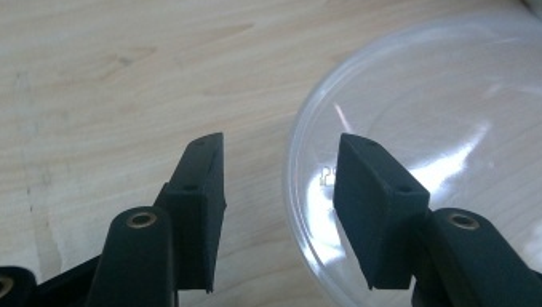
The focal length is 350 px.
the depth at the point at 434,159?
=> 199 mm
If I drew a straight line from the point at 498,191 to the point at 448,139, how long would it be?
=> 37 mm
distance from camera to the point at 176,157?
=> 184 mm
Of the two, the point at 109,219 and the point at 448,139, which one is farther back?
=> the point at 448,139
What distance is the point at 498,191 from the camera at?
=> 192 mm
What's the depth to the point at 178,51?
=> 229 mm
